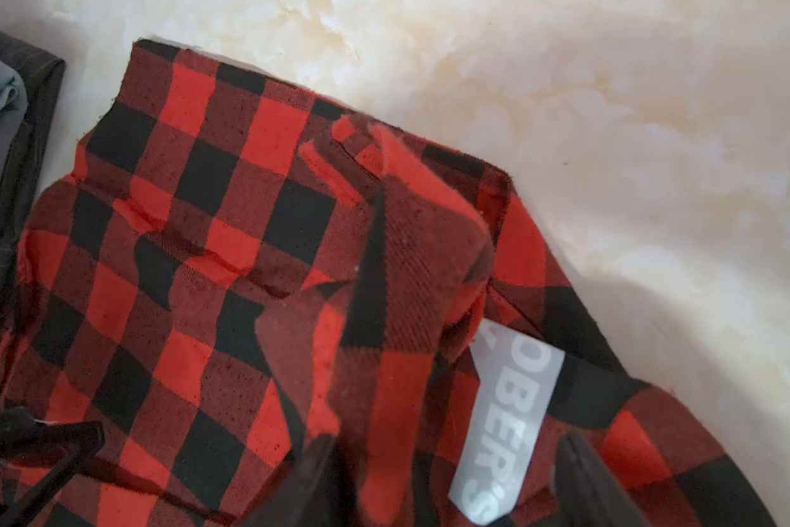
Input: What lateral offset do the fingertips have to make up to be aligned with the darker folded cloth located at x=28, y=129?
Output: 308 mm left
Input: Determine whether the white label is within 200 mm of the end-effector fingertips. True or false?
Output: true
